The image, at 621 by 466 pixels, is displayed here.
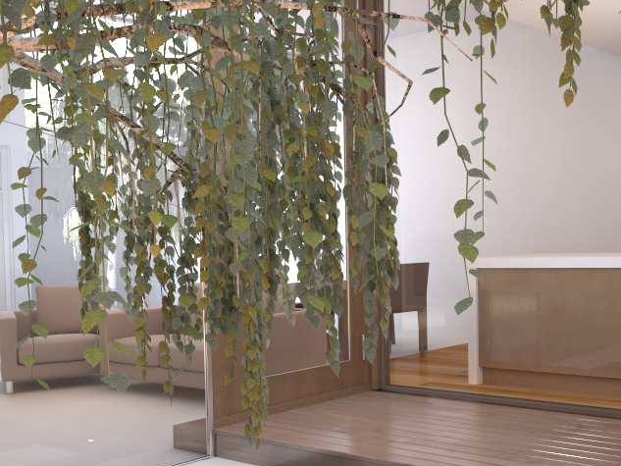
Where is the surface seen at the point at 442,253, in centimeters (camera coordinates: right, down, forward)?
(72, 11, 452)

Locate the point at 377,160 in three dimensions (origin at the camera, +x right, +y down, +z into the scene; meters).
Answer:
(0.07, -0.07, 0.86)

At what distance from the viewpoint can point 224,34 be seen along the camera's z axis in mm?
1861

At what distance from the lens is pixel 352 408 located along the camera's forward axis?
436cm

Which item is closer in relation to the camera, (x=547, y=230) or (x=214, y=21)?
(x=214, y=21)

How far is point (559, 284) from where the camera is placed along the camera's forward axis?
3.96m

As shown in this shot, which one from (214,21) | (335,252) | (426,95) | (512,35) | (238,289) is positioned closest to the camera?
(214,21)

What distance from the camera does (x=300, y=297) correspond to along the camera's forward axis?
4.82 feet

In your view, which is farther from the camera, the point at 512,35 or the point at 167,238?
the point at 512,35

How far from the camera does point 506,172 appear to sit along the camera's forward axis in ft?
13.8

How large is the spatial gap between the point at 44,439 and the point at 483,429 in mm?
1822

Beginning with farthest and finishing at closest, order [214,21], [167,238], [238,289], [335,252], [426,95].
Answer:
[426,95], [167,238], [238,289], [335,252], [214,21]

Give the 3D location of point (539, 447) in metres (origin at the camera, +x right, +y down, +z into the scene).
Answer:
(0.94, 0.89, 3.27)

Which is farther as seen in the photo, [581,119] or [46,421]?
[581,119]

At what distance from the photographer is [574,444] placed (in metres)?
3.26

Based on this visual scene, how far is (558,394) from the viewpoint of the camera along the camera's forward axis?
397 cm

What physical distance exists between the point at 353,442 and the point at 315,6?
3.13m

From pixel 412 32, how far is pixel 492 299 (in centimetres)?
159

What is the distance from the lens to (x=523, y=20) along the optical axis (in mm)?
4123

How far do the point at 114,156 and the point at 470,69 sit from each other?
2.94 m

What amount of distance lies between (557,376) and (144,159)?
2789mm

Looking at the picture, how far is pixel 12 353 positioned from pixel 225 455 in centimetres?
109

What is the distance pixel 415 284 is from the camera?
468 centimetres
